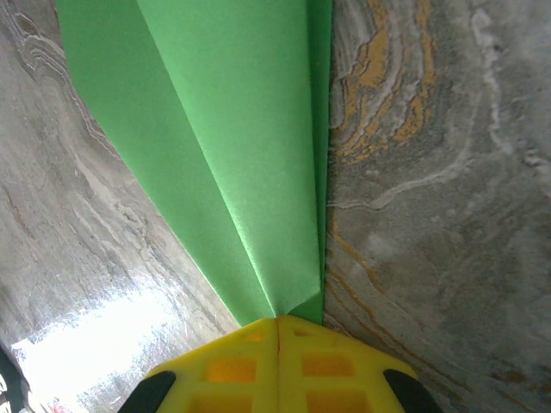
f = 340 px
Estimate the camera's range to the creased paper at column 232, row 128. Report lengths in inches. 3.3 in
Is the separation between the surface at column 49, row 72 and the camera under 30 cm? yes
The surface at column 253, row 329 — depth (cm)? 8.3 cm
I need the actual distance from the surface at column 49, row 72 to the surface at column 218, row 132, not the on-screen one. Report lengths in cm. 8.8 cm
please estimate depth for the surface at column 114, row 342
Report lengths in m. 0.159 m
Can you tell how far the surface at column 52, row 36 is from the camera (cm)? 11.8 cm
